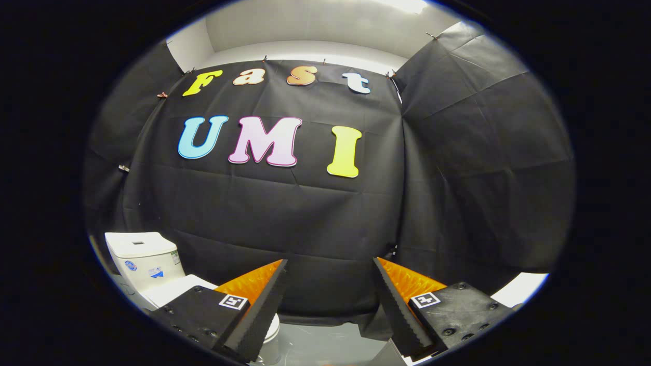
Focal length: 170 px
For the spot at 476,215 and the spot at 403,168, whose distance to the camera is larger? -> spot at 403,168
Please report the distance between the lens and the spot at 213,183. Report lengths in cm. -> 73.4
Distance of the spot at 363,168 from the lens? Report lengths in cm. -> 85.7
Tell me which of the spot at 273,256 and the spot at 409,120 sits nearer to the lens. -> spot at 273,256
Please tell me the depth of the spot at 328,159 as seen from the camera. Report lengths in cm. -> 83.9
need distance the spot at 363,168 to the spot at 476,215
Report lengths in cm. -> 60.1
